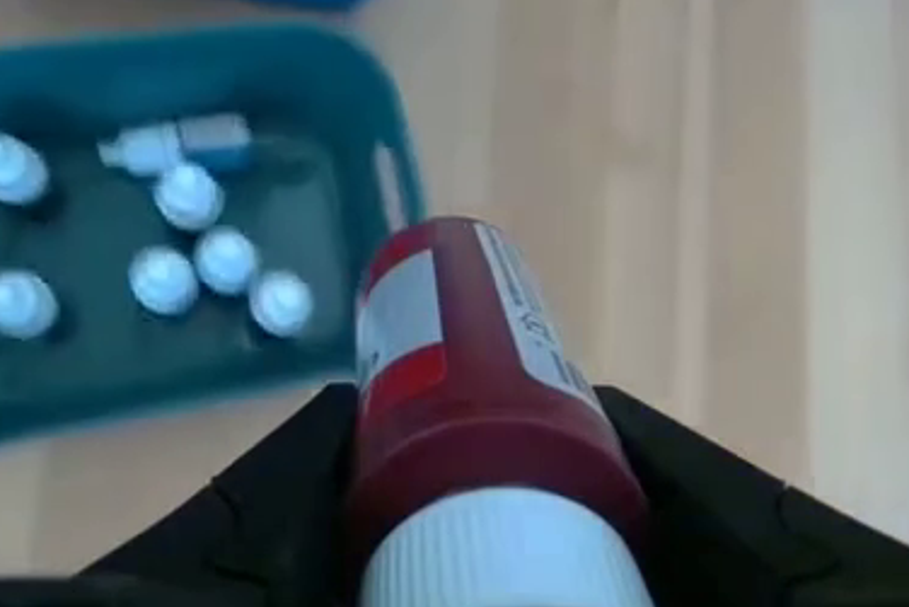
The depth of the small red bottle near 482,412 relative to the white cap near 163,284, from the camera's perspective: closer.
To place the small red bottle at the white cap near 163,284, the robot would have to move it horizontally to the left in the image.
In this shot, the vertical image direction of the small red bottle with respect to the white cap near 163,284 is down.
